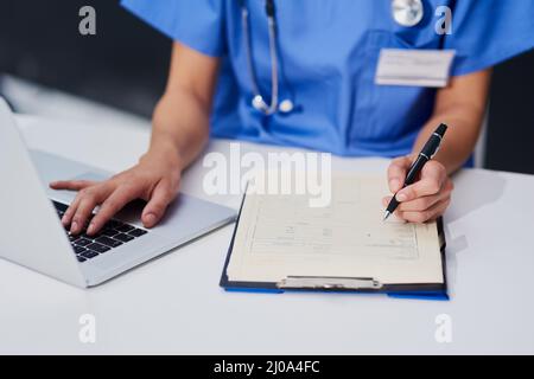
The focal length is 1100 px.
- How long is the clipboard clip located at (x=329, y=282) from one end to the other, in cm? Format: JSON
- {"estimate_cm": 10.2}
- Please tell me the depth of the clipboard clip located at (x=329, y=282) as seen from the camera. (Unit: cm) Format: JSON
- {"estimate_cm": 108.4}
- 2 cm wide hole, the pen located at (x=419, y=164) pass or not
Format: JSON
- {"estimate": true}
